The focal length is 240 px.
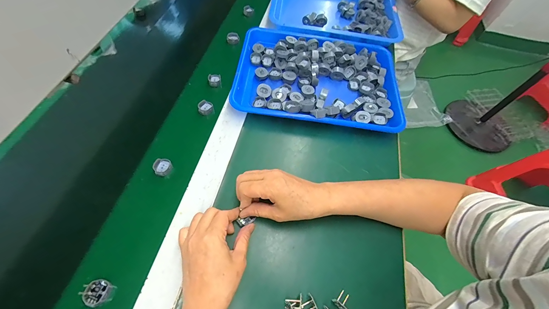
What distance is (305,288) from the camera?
1.066ft

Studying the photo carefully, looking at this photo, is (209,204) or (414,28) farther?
(414,28)

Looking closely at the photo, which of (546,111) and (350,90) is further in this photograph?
(546,111)

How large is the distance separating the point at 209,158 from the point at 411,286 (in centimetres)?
44.0

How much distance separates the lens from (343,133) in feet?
1.514

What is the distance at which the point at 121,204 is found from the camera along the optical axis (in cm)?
36.4

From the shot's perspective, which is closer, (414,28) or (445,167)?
(414,28)

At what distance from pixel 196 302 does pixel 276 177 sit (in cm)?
17.0

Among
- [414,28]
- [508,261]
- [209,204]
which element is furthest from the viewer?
[414,28]

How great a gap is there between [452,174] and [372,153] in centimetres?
125.4

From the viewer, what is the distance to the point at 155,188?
0.391 metres

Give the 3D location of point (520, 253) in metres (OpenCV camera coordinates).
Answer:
(0.242, 0.097, 0.235)

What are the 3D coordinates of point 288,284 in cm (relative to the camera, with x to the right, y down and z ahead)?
(1.9, 17.8, 32.7)

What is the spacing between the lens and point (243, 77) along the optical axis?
1.598ft

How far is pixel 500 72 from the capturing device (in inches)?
51.78

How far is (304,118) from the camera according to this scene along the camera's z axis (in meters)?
0.435

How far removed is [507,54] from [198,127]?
2.440 meters

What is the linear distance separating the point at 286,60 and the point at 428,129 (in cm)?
120.0

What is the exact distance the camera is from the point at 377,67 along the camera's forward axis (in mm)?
531

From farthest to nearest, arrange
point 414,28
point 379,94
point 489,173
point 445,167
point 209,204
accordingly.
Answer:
point 445,167
point 489,173
point 414,28
point 379,94
point 209,204

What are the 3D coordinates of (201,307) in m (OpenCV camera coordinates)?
(-0.079, 0.164, 0.258)

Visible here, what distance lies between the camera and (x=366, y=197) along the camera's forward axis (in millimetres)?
329

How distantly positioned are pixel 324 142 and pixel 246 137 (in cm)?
14.4
